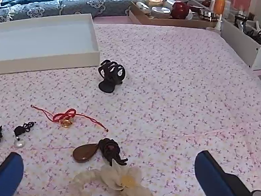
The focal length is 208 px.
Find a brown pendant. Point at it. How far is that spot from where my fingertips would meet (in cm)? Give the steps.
Where the fingertips would meet: at (109, 148), depth ≈ 12.9 cm
Brown pendant: at (85, 150), depth ≈ 26.6 cm
Forward = object depth - fingertip depth = 26.6 - 12.9 = 13.7 cm
Right of the fingertips ≈ -3.1 cm
Down from the fingertips ≈ 4.2 cm
Total distance = √(forward² + right² + down²) = √(13.7² + (-3.1)² + 4.2²) = 14.7 cm
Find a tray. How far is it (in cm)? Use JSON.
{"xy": [29, 67], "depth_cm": 40.3}
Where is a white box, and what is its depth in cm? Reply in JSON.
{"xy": [259, 52], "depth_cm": 55.9}
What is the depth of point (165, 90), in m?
0.378
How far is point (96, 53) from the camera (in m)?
0.409
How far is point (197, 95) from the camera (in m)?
0.363
